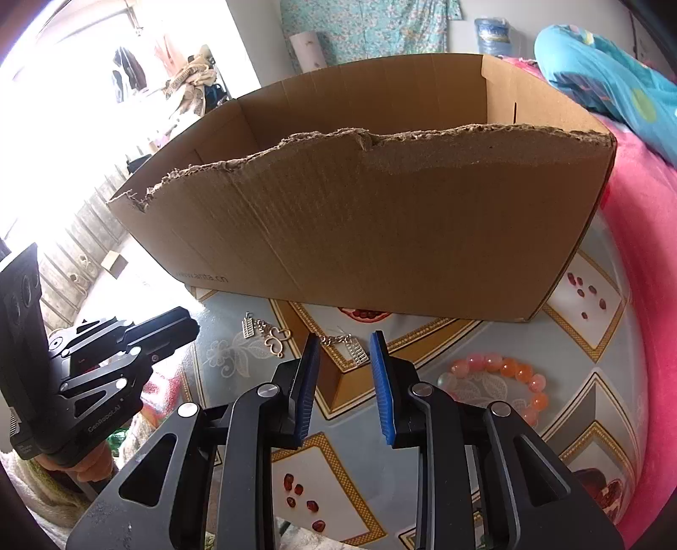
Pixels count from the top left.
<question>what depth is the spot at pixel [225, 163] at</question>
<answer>7.9 centimeters</answer>
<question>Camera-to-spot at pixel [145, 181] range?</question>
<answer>16.9 centimeters</answer>
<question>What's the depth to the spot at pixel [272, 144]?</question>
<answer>29.4 centimeters</answer>
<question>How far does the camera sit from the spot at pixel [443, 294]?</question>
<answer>11.4 centimeters</answer>
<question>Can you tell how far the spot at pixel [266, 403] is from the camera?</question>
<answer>7.1 centimeters</answer>
